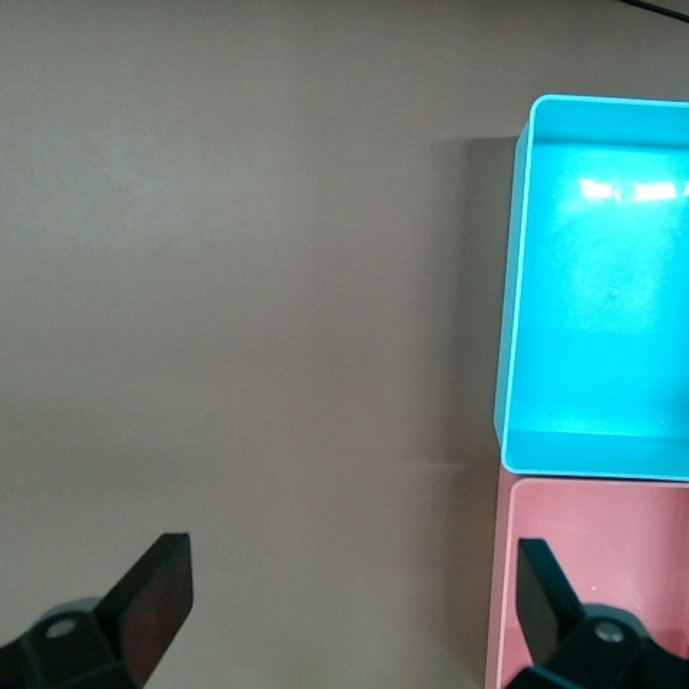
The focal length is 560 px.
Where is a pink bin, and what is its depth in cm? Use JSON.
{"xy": [673, 553], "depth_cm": 60.7}
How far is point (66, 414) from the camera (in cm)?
59.2
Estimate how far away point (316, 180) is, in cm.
55.4
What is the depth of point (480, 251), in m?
0.564
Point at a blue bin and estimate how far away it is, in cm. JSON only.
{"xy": [661, 214], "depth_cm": 56.0}
